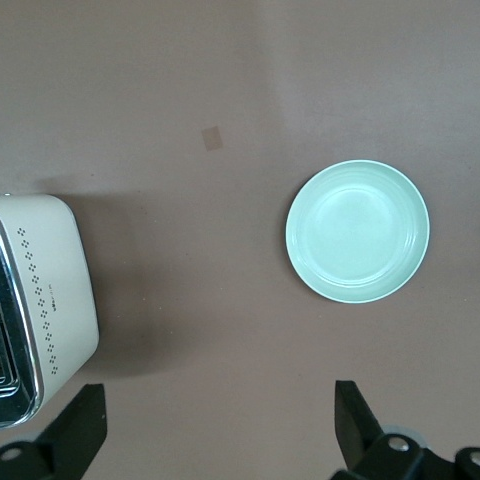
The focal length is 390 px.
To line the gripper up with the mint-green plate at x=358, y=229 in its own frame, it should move 17 centimetres to the right and 5 centimetres up.
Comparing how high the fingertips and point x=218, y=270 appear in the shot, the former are lower.
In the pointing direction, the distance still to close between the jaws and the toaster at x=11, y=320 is 22 centimetres.
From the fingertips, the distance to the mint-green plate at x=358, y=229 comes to 43 centimetres.
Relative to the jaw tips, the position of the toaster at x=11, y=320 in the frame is higher.
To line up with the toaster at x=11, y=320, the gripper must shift left.
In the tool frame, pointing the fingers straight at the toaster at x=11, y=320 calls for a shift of 23 centimetres to the left and 4 centimetres down.
